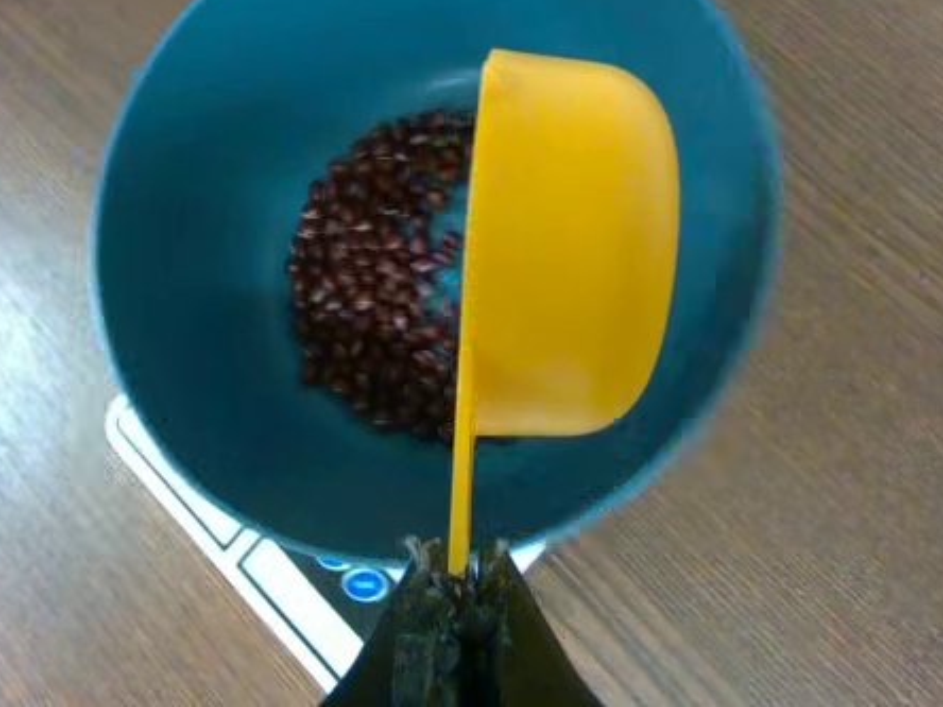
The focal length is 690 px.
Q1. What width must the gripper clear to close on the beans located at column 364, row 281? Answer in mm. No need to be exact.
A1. 53mm or so.

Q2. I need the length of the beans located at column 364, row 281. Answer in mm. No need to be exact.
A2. Roughly 101mm.

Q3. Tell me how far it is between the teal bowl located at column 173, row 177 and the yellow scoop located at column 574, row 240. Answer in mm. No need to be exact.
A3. My estimate is 143mm.

